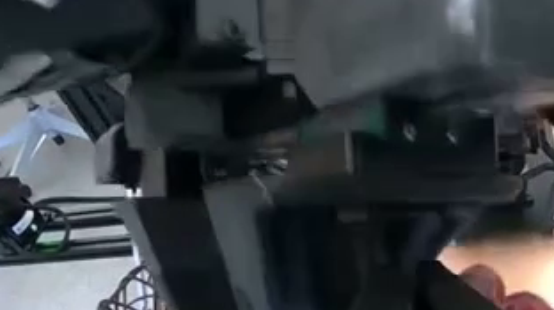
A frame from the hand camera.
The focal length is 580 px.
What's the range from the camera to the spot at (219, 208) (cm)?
Maybe 14.9 centimetres.

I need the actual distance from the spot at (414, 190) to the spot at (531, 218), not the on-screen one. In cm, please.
Best guess: 45.6 centimetres.

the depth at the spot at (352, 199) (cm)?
The spot at (352, 199) sits about 12.2 centimetres away.

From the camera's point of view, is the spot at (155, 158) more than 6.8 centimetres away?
yes

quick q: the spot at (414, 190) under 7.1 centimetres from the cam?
no

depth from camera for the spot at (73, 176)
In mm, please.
Its depth is about 2580 millimetres.

